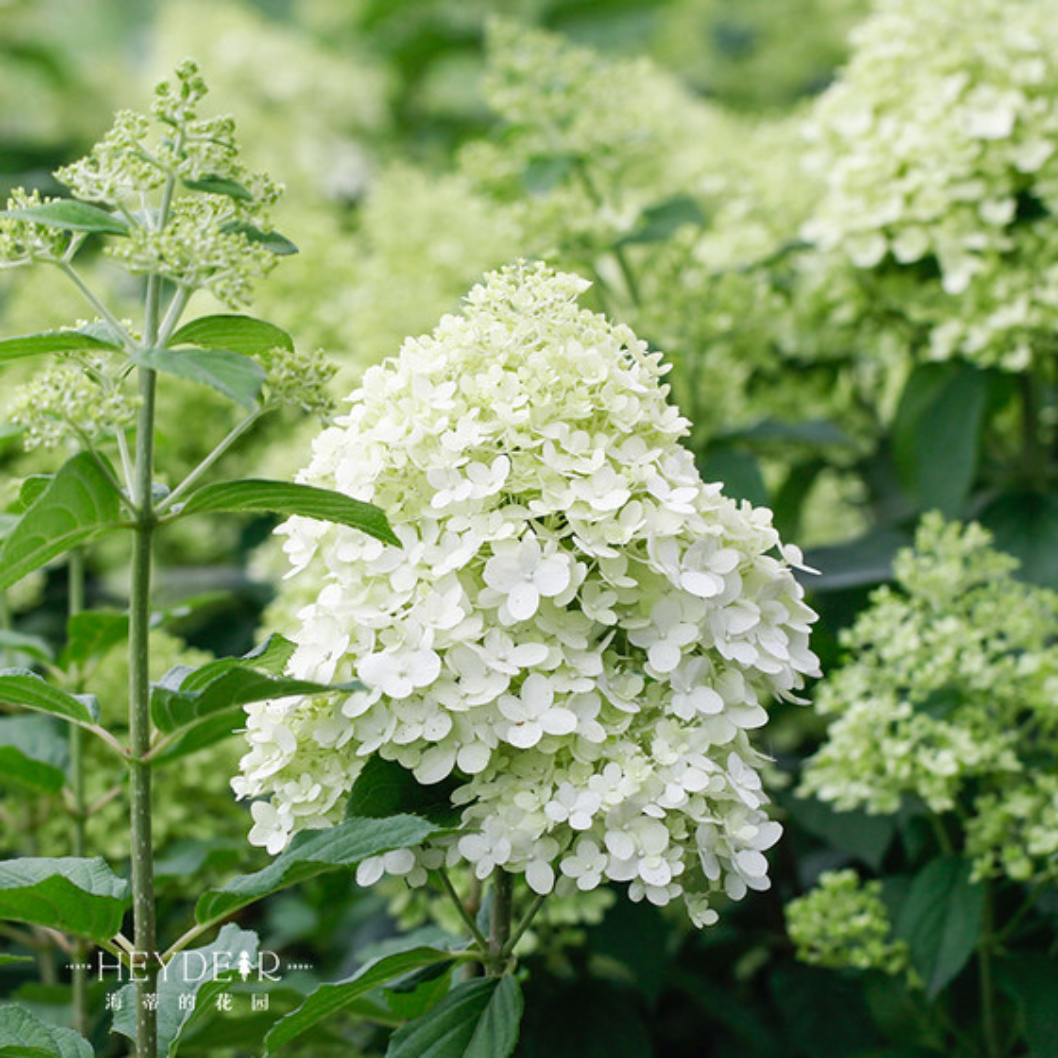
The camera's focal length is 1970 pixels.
1. Depth estimate for the flower stem at pixel (140,684), please. Answer in inches. No need to be exact.
26 inches
2. What's the range from the camera to the hydrangea leaf at pixel (316,858), in inches? No need to be exact.
25 inches
